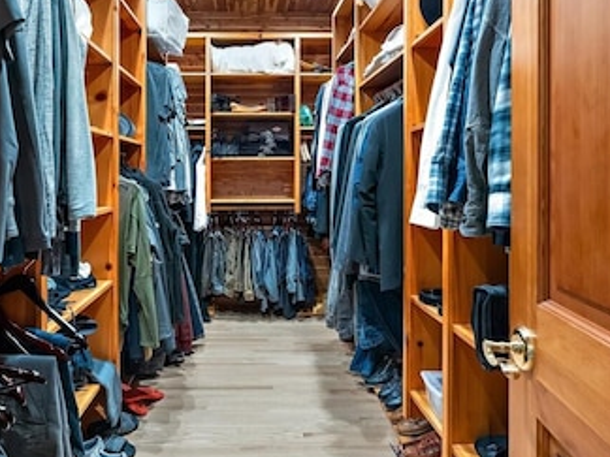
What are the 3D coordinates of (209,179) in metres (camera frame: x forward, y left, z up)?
(4.37, 0.81, 0.42)

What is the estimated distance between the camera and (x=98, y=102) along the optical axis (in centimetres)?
223

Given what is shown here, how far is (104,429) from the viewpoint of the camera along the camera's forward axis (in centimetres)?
231

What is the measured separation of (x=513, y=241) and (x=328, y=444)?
1.73m

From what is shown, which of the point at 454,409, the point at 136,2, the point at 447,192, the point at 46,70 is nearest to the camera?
the point at 46,70

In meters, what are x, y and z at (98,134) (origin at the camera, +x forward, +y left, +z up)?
(2.15, 0.88, 0.40)

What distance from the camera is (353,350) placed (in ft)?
12.0

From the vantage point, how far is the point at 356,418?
2704mm

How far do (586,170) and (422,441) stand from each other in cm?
181

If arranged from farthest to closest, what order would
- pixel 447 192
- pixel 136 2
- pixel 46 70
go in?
pixel 136 2, pixel 447 192, pixel 46 70

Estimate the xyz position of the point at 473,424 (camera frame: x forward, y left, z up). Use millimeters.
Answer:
(1911, -545, -633)

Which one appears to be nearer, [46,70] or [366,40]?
[46,70]

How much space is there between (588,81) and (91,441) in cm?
214

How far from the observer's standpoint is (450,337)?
1875 mm

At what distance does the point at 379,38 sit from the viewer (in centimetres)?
316

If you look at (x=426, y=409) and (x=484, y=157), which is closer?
(x=484, y=157)

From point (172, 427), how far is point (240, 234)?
82.1 inches

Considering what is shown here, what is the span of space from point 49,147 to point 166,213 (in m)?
1.77

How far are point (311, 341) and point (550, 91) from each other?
3.18 m

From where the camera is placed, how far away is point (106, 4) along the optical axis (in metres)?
2.22

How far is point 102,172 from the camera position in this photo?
2284 millimetres

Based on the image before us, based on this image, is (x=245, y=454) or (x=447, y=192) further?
(x=245, y=454)

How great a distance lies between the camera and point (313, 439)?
2483mm
